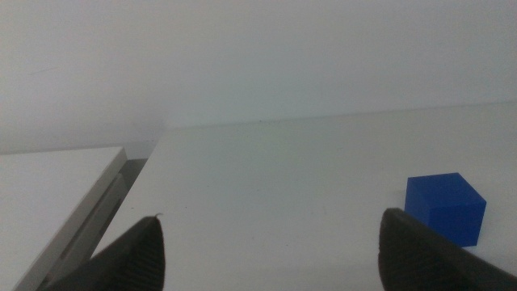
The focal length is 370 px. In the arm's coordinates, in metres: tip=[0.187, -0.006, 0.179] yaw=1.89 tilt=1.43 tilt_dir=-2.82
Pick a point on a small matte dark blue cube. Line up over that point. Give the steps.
Small matte dark blue cube: pixel (446, 204)
Spot straight below the gripper: below the picture
Gap right in the picture ~ 0.151 m
Gap up in the picture ~ 0.161 m
Picture right, in the arm's axes = (cos(yaw), sin(yaw)) = (cos(1.89), sin(1.89)) = (-0.314, 0.949)
Picture up, in the arm's axes = (-sin(yaw), cos(yaw)) = (-0.949, -0.314)
Move = gap right * picture right + gap up * picture up = 0.151 * (-0.314, 0.949) + 0.161 * (-0.949, -0.314) = (-0.200, 0.093) m
Goal = tip + move = (0.187, -0.006) + (-0.200, 0.093) = (-0.013, 0.087) m
Length of the move = sqrt((-0.200)**2 + 0.093**2) = 0.221 m
Lined up before the move (within 0.02 m)? 0.221 >= 0.02, so no
